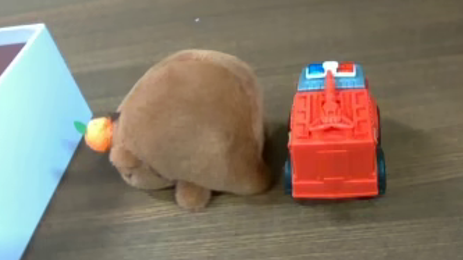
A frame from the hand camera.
The brown plush at (188, 132) stays where it is. Does the small orange toy at (99, 130) need to be moved left or right to reach it?
Answer: Right.
In the robot's view, is the brown plush at (188, 132) narrower than 0.2 m? Write 1 for yes and 0 for no.
Answer: 1
